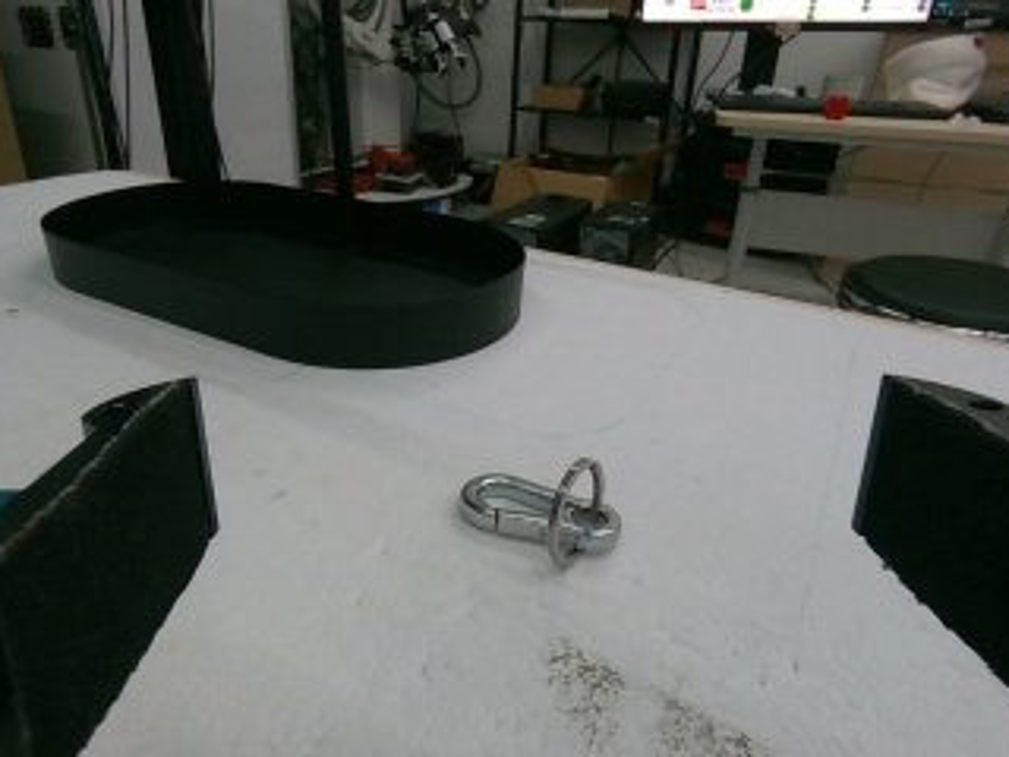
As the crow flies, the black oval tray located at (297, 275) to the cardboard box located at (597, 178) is 226.9 centimetres.
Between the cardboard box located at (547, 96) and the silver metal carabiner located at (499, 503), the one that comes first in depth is the silver metal carabiner.
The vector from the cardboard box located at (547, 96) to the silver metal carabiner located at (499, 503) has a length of 312.6 centimetres.
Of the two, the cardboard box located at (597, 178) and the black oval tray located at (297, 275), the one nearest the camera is the black oval tray.
